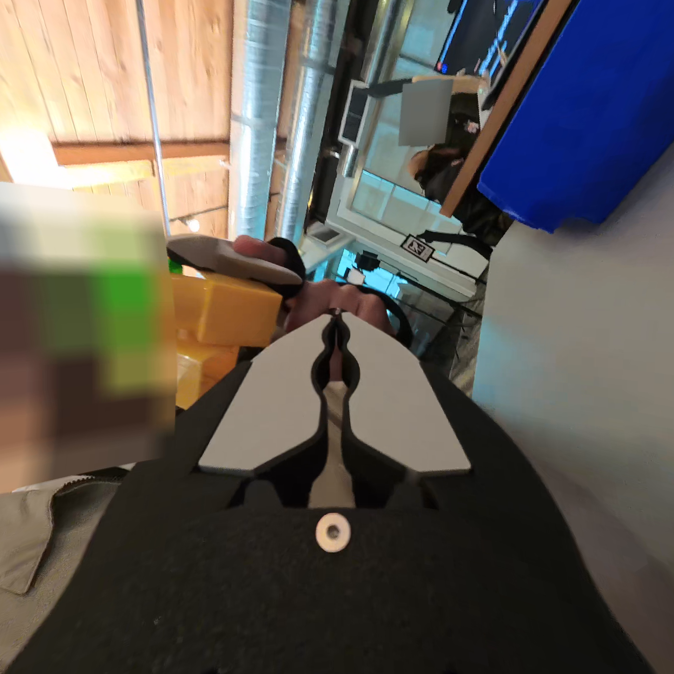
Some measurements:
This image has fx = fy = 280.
Question: Of the spot at pixel (15, 525) and the spot at pixel (658, 389), which sits deeper in the scene? Answer in JSON.
Answer: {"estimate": "spot at pixel (15, 525)"}

Question: hey which is further back, the spot at pixel (73, 110) or the spot at pixel (667, 410)
Answer in JSON.
Answer: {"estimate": "spot at pixel (73, 110)"}

Question: What's the range from the camera to the spot at pixel (385, 301), in mm? Answer in JSON.
Answer: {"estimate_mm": 211}

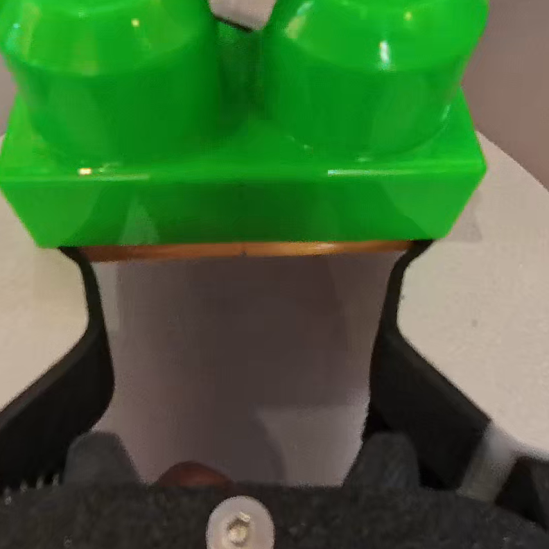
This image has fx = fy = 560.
Question: Of the green two-stud block near (232, 128) and the spot at pixel (534, 145), which sits deeper in the scene? Answer in JSON.
Answer: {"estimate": "spot at pixel (534, 145)"}

Question: hey which is further back, the spot at pixel (416, 84) or the spot at pixel (292, 466)
Answer in JSON.
Answer: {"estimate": "spot at pixel (292, 466)"}

Question: What's the range from the camera to the spot at pixel (447, 153), in mm? Answer in JSON.
Answer: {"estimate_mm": 71}

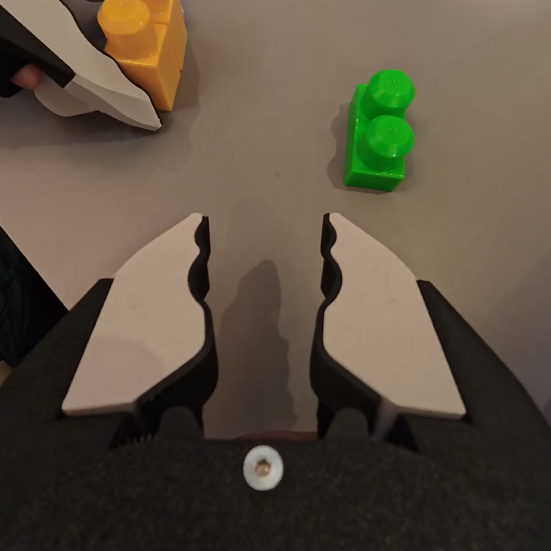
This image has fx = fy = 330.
Question: Of the spot at pixel (54, 40) and the grey tabletop near (299, 19), which sits deeper in the scene? Answer in JSON.
Answer: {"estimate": "grey tabletop near (299, 19)"}

Question: hey which is further back, the spot at pixel (192, 69) or the spot at pixel (183, 268)
Answer in JSON.
Answer: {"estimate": "spot at pixel (192, 69)"}

Question: What's the range from the camera to the spot at pixel (106, 238), in mm? Answer in JSON.
Answer: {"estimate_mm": 190}

